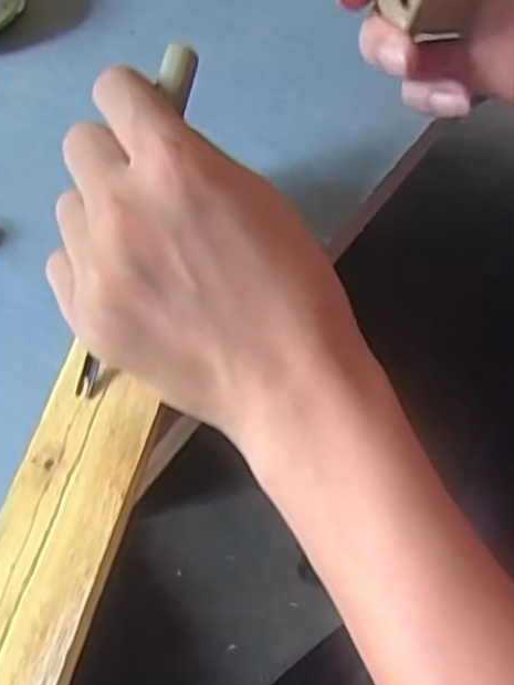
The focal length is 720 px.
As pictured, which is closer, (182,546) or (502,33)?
(502,33)

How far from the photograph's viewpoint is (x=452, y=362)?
32.7cm

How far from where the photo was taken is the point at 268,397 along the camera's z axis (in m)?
0.241

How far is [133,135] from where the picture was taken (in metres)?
0.250

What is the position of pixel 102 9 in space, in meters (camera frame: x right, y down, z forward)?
(-0.080, -0.171, 0.408)

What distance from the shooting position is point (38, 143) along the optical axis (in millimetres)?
357

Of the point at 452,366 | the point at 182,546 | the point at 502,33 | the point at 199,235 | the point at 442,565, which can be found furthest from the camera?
the point at 182,546

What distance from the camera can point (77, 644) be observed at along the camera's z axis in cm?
22.3

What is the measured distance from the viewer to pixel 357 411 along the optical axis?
0.759 ft

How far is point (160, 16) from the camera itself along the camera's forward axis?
395mm

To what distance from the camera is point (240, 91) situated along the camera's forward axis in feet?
1.184

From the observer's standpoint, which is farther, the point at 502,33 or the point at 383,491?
the point at 502,33

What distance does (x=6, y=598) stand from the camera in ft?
0.762

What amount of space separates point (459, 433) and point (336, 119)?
0.504 feet

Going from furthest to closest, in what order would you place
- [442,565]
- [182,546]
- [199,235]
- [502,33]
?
[182,546], [502,33], [199,235], [442,565]

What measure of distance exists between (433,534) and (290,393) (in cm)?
6.4

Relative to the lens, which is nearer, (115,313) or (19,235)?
(115,313)

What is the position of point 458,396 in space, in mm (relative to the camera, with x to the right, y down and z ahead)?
(91, 25, 322)

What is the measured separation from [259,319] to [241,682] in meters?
0.299

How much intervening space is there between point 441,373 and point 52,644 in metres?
0.200

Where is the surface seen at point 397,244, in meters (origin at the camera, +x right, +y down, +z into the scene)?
(0.079, -0.053, 0.414)

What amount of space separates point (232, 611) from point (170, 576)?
0.160 feet

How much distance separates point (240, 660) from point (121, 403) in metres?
0.263
